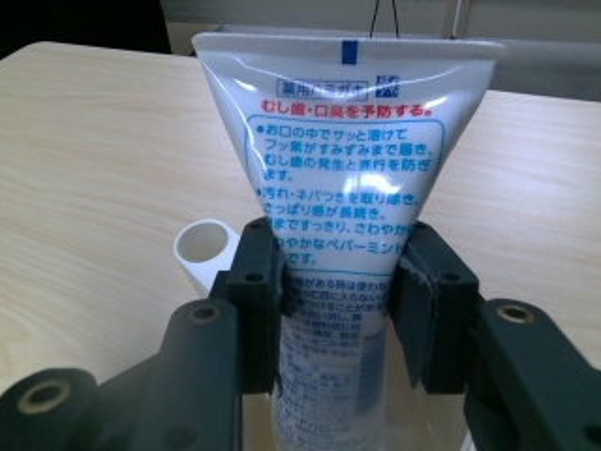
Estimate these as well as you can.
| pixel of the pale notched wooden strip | Not in this picture. |
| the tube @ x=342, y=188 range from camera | 8.7 cm. |
